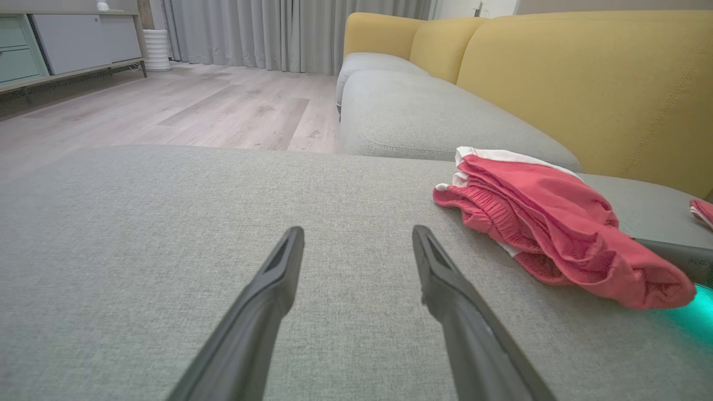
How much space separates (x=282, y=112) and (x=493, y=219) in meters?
1.85

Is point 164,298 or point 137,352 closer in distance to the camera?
point 137,352

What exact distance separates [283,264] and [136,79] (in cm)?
306.7

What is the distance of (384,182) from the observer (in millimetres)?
314

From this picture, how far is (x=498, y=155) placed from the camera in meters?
0.26

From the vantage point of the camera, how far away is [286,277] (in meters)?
0.08

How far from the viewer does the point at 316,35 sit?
3.18 m

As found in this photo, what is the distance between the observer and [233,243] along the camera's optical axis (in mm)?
207

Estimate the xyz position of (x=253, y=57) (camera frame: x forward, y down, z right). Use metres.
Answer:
(3.252, -1.884, -1.246)

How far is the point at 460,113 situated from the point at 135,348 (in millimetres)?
780

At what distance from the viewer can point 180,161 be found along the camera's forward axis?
33.0cm

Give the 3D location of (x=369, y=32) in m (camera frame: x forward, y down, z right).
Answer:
(2.423, -1.628, 0.112)

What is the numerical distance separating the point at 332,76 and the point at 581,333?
3.67 metres

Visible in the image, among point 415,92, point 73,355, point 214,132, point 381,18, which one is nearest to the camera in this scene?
point 73,355

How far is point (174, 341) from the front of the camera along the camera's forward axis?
0.476 feet

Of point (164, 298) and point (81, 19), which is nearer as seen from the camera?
point (164, 298)

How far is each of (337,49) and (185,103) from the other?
7.077 ft

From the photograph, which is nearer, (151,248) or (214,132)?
(151,248)

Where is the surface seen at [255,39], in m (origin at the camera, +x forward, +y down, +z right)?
(3.144, -2.044, -1.189)

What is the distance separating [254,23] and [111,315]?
381.0cm

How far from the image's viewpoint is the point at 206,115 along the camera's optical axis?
1638 mm

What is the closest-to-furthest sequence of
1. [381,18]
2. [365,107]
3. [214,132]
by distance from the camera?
[365,107]
[214,132]
[381,18]

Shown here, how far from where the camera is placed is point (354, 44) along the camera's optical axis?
8.140ft
